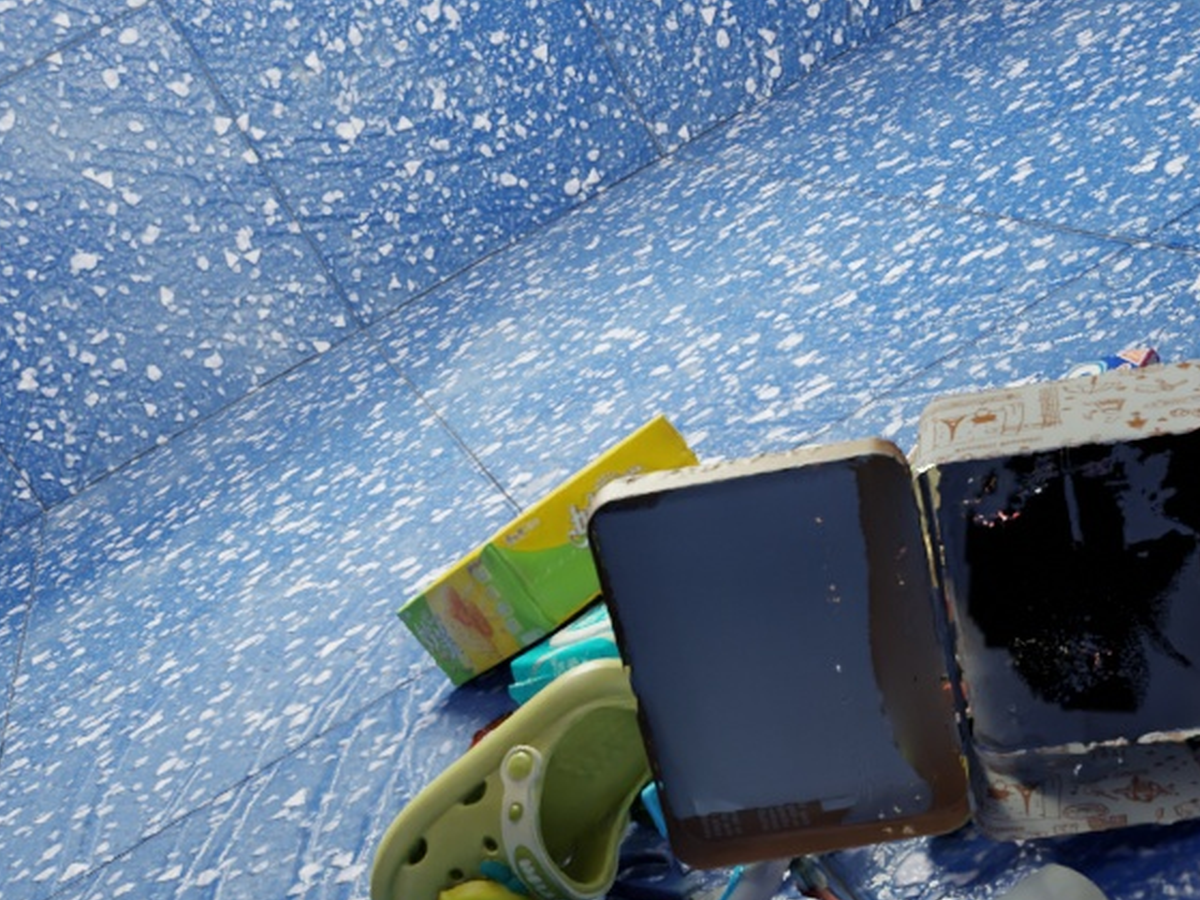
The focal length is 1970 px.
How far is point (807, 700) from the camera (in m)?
0.932
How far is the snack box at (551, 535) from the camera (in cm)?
130.5
